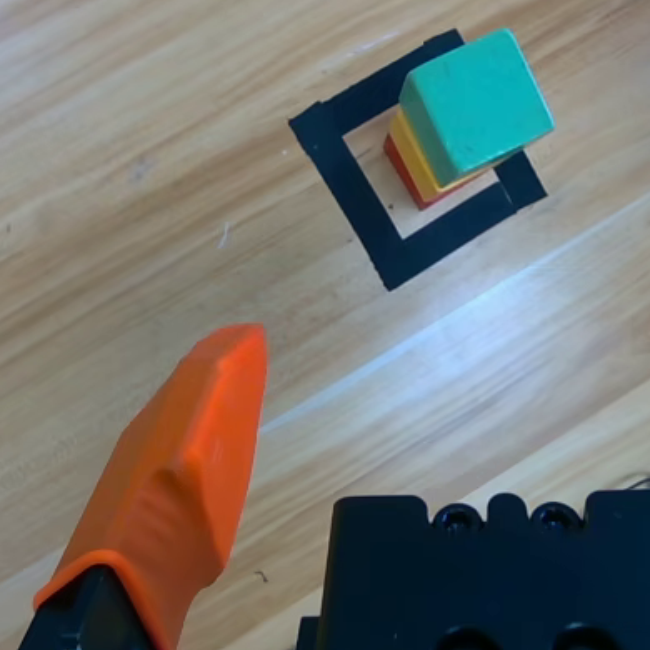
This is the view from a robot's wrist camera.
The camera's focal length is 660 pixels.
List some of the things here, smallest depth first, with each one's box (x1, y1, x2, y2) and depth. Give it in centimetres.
1. green cube: [400, 30, 553, 187], 23.0 cm
2. yellow cube: [390, 107, 488, 203], 27.5 cm
3. black tape square: [290, 30, 547, 290], 34.2 cm

